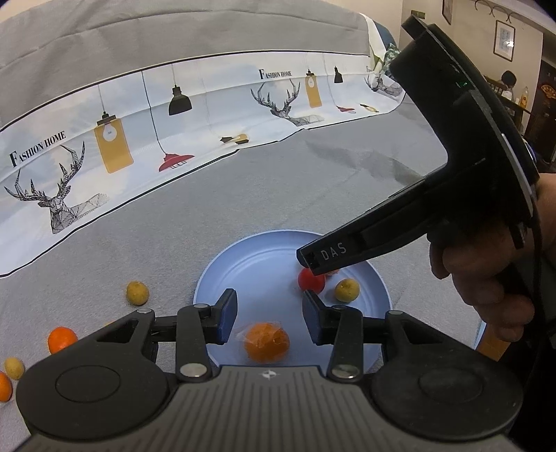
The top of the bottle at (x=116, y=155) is 10.4 cm above the table.
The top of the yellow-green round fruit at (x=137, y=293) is 1.7 cm above the table.
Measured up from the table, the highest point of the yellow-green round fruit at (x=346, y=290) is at 2.7 cm.
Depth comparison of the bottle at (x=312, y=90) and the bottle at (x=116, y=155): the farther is the bottle at (x=312, y=90).
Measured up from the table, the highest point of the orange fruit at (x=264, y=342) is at 3.8 cm.
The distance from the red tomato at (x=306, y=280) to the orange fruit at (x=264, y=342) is 8.8 cm.
